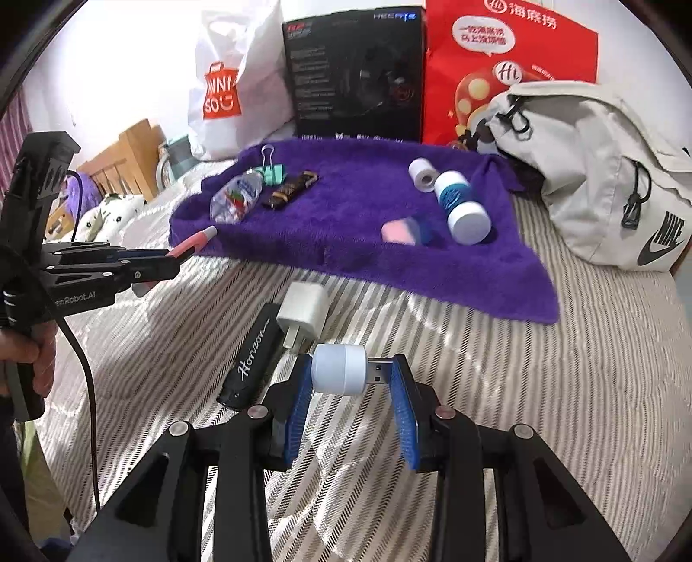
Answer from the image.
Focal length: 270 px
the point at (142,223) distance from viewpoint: 32 centimetres
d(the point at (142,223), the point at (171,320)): 26 centimetres
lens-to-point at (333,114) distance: 34 centimetres
